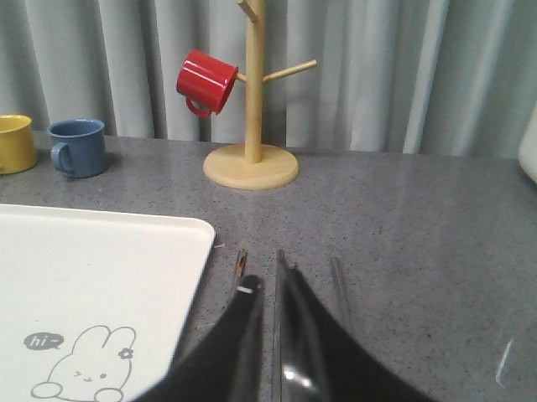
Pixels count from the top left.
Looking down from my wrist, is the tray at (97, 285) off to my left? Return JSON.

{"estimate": true}

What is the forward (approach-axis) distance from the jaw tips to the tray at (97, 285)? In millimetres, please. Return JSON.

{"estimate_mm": 243}

